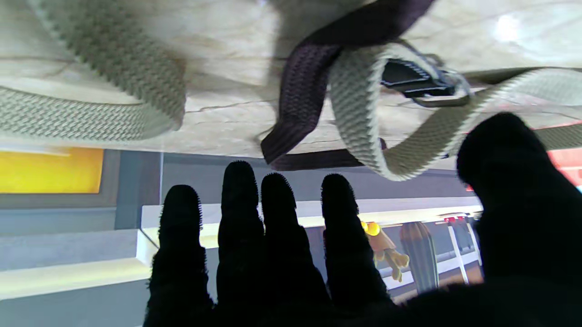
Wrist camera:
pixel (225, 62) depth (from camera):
14 centimeters
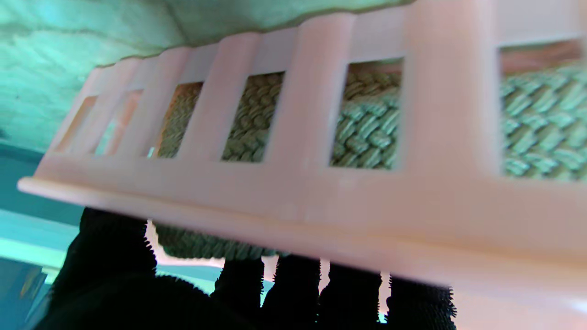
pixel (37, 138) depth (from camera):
26 centimeters
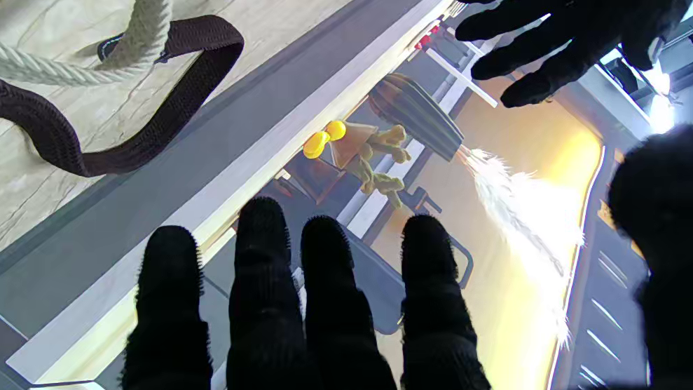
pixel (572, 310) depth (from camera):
67 centimeters
